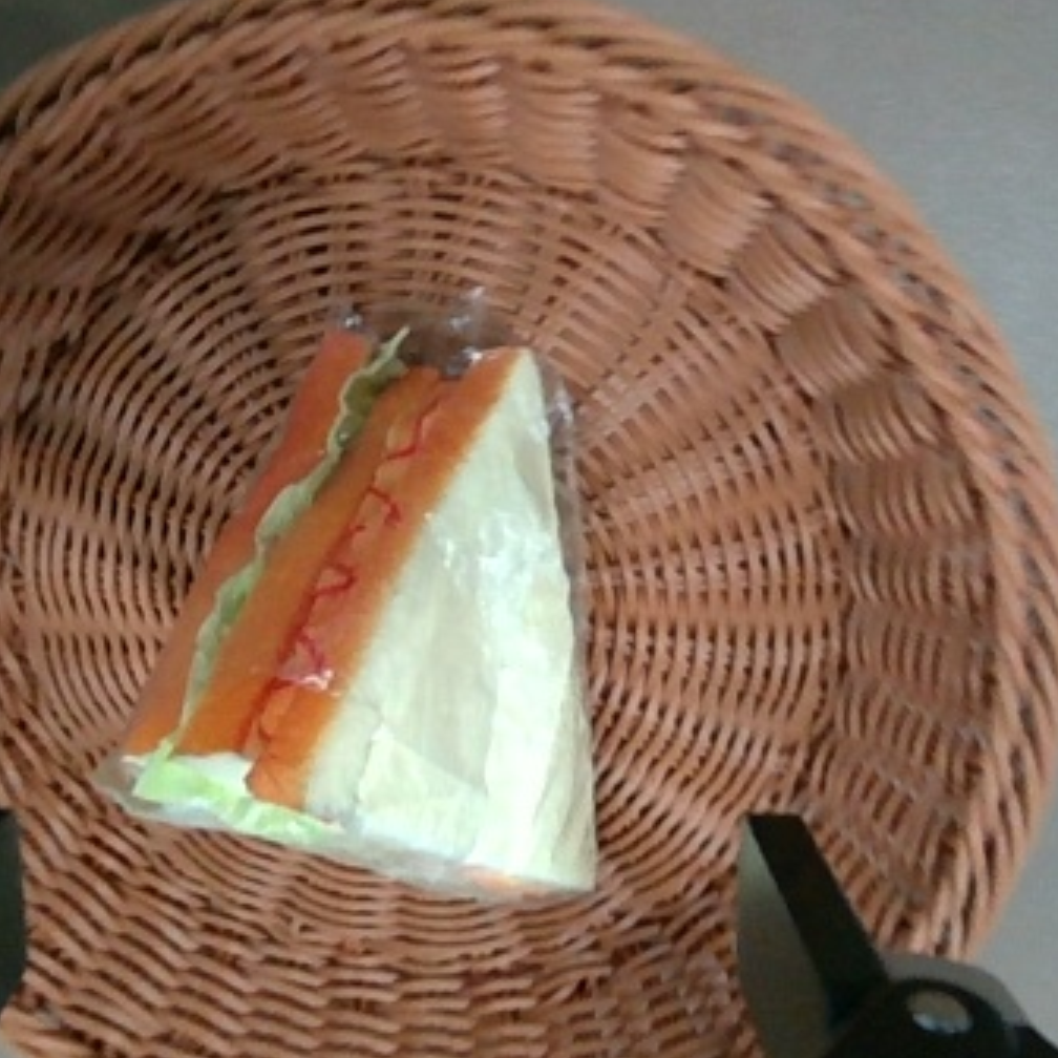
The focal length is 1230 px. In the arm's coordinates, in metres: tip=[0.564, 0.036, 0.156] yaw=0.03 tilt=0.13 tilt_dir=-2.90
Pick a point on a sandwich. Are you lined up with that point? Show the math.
Sandwich: pixel (363, 694)
Spot straight below the gripper: (454, 665)
Gap right in the picture: about -0.011 m
Gap up in the picture: about 0.004 m
Picture right, in the arm's axes = (cos(yaw), sin(yaw)) = (cos(0.03), sin(0.03)) = (1.000, 0.030)
Picture up, in the arm's axes = (-sin(yaw), cos(yaw)) = (-0.030, 1.000)
Move = gap right * picture right + gap up * picture up = -0.011 * (1.000, 0.030) + 0.004 * (-0.030, 1.000) = (-0.011, 0.004) m
Goal = tip + move = (0.564, 0.036) + (-0.011, 0.004) = (0.553, 0.040) m
Distance to move = sqrt((-0.011)^2 + 0.004^2) = 0.012 m
Lined up (within 0.02 m)? 0.012 < 0.02, so yes
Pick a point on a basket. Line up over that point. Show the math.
Basket: pixel (64, 344)
Spot straight below the gripper: (454, 665)
Gap right in the picture: about -0.112 m
Gap up in the picture: about 0.048 m
Picture right, in the arm's axes = (cos(yaw), sin(yaw)) = (cos(0.03), sin(0.03)) = (1.000, 0.030)
Picture up, in the arm's axes = (-sin(yaw), cos(yaw)) = (-0.030, 1.000)
Move = gap right * picture right + gap up * picture up = -0.112 * (1.000, 0.030) + 0.048 * (-0.030, 1.000) = (-0.113, 0.045) m
Goal = tip + move = (0.564, 0.036) + (-0.113, 0.045) = (0.451, 0.081) m
Distance to move = sqrt((-0.113)^2 + 0.045^2) = 0.122 m
Lined up before moving (within 0.02 m)? 0.122 >= 0.02, so no
